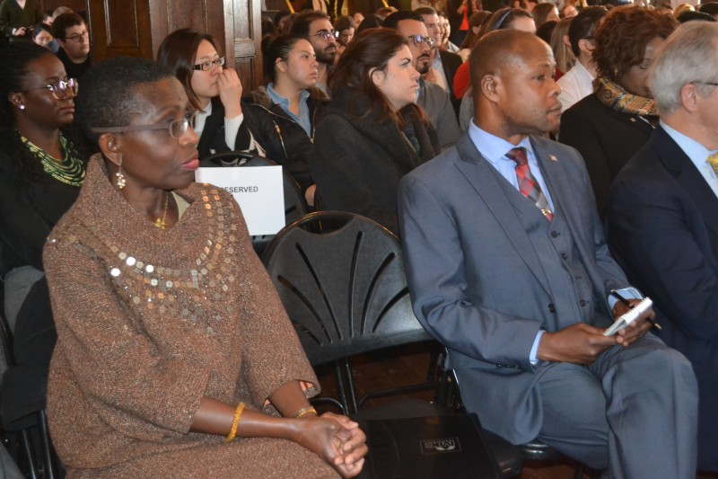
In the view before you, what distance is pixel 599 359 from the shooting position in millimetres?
2303

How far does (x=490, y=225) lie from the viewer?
7.64ft

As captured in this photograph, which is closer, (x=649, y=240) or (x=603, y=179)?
(x=649, y=240)

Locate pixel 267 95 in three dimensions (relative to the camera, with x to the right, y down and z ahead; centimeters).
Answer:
(-54, -84, 463)

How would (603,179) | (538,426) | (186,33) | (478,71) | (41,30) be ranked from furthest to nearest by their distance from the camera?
(41,30) > (186,33) > (603,179) > (478,71) > (538,426)

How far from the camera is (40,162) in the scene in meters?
3.07

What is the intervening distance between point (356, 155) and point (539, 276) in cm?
134

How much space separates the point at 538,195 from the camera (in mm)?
2461

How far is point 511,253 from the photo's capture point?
2.31 m

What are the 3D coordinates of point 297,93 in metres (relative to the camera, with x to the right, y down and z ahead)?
(-0.38, -0.90, 4.85)

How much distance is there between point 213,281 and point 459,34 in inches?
352

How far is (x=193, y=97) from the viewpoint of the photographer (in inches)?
160

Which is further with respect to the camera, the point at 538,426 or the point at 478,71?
the point at 478,71

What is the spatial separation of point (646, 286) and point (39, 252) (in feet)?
6.87

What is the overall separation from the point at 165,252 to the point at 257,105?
107 inches

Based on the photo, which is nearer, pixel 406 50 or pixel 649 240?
pixel 649 240

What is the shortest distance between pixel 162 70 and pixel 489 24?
4.49 meters

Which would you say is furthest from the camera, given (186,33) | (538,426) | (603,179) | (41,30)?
(41,30)

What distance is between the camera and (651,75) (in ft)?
9.06

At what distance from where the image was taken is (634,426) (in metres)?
2.01

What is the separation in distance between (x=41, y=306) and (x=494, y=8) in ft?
30.1

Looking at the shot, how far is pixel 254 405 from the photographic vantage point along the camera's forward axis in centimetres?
206

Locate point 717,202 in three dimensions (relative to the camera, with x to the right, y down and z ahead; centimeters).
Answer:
(117, -12, 257)
